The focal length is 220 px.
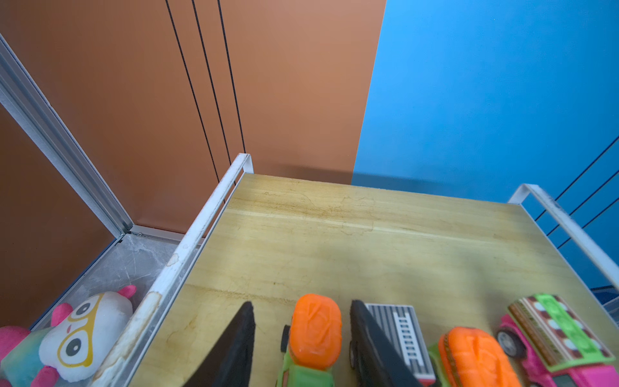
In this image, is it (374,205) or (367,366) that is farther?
(374,205)

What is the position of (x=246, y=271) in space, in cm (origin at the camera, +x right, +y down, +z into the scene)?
(-4.2, 5.8, 16.3)

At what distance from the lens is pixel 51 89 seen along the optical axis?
0.400 meters

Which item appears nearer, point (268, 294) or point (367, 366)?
point (367, 366)

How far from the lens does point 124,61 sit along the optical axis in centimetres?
34.1

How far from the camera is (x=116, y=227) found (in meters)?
0.608

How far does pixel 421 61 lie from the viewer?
0.883 ft

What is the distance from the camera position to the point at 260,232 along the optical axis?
19.0 cm

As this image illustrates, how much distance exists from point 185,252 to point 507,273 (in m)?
0.237

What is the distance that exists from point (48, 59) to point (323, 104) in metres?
0.470

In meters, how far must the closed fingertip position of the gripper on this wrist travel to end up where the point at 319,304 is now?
0.021

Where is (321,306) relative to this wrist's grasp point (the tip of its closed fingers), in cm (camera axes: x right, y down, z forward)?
(0.9, 0.6, 1.7)

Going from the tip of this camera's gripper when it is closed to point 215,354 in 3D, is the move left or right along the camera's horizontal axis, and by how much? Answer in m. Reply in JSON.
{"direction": "left", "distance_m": 0.027}

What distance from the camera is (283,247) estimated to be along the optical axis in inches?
7.07

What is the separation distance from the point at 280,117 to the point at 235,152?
4.66 inches

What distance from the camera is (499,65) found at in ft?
0.844

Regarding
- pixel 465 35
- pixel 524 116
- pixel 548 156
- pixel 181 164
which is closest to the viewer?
pixel 465 35

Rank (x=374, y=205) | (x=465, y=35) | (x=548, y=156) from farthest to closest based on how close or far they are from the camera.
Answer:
(x=548, y=156)
(x=465, y=35)
(x=374, y=205)

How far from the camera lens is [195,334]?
5.24 inches

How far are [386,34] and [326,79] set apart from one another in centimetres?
8.6

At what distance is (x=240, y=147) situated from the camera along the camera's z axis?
0.404m

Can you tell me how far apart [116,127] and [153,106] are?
0.116m

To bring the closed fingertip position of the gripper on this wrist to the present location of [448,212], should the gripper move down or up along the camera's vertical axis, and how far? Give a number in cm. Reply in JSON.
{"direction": "up", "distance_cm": 2.9}

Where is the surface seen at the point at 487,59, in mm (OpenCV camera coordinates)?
(220, -143, 256)

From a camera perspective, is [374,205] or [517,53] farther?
[517,53]

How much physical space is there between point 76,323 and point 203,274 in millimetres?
395

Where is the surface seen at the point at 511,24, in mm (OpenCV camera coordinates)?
(227, -166, 234)
